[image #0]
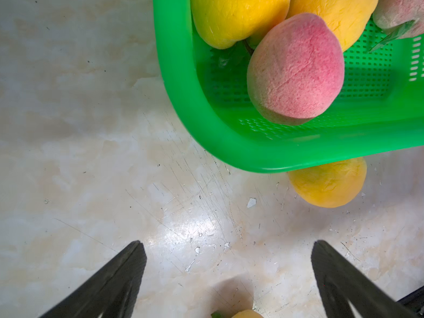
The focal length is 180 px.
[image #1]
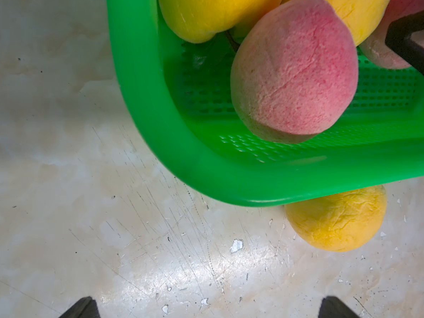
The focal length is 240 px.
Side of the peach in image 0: right.
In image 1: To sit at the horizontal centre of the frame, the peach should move left.
